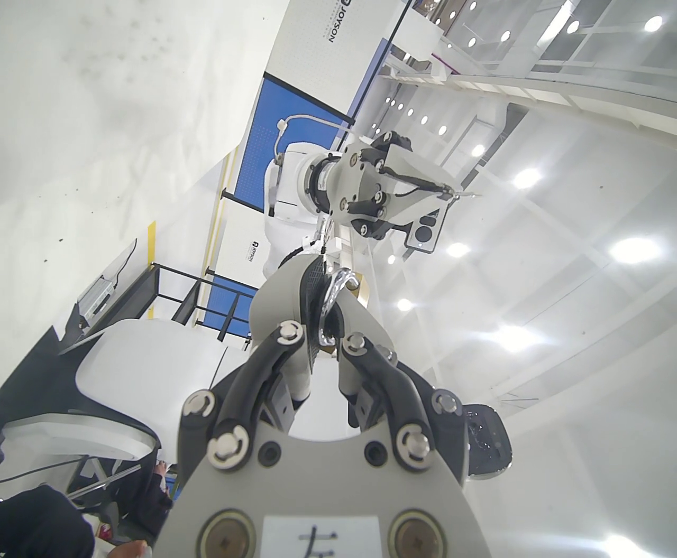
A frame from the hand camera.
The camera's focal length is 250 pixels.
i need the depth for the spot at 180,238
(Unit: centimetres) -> 264.9
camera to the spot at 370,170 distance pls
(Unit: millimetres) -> 204
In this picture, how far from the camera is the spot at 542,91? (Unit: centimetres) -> 561.6
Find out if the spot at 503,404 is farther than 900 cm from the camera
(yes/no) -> No
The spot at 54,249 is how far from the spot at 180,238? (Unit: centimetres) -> 283.6
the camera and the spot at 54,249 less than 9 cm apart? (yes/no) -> No
